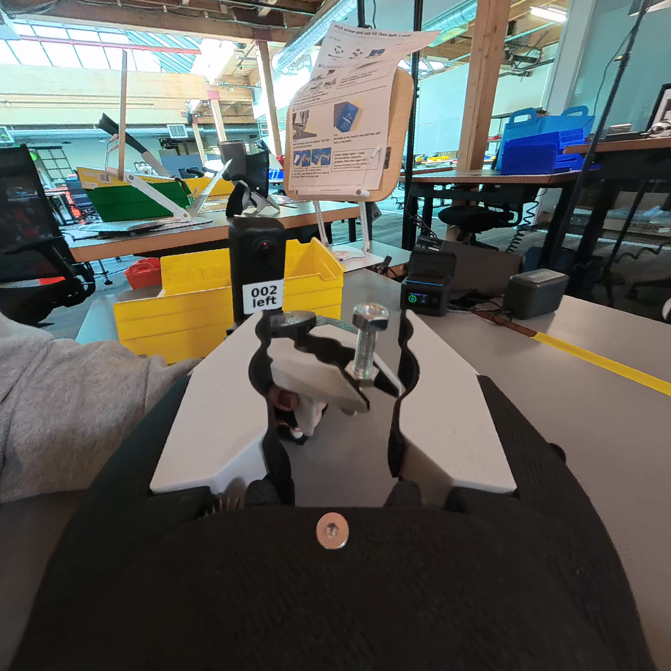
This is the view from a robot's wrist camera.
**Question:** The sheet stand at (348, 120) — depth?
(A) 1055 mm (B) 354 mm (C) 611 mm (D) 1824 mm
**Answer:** (C) 611 mm

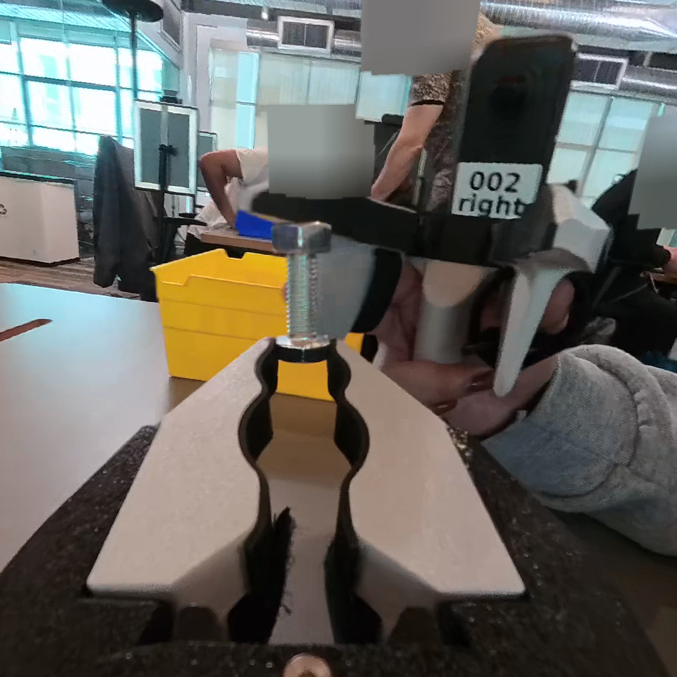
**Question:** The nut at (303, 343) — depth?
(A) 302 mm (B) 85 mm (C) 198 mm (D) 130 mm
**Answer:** (D) 130 mm

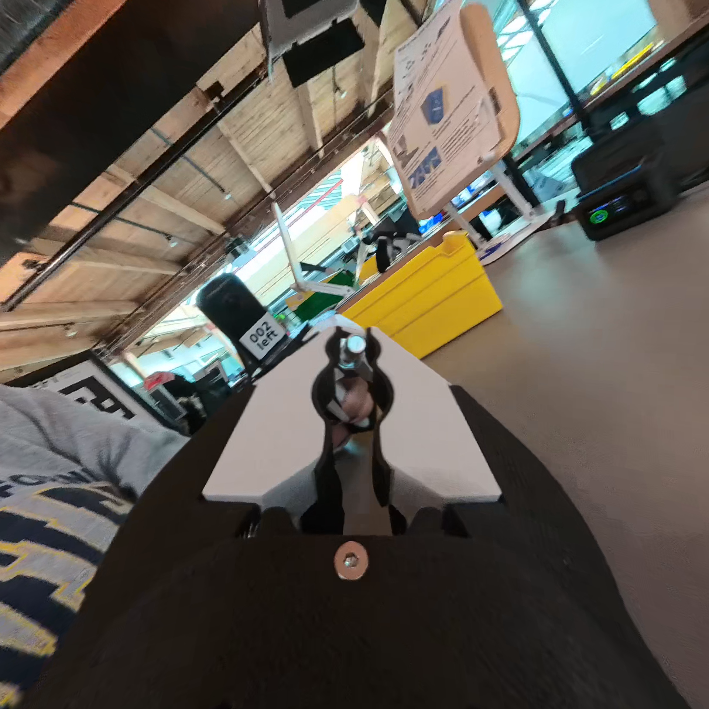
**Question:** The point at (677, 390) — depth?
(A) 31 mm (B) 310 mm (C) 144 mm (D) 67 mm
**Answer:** (C) 144 mm

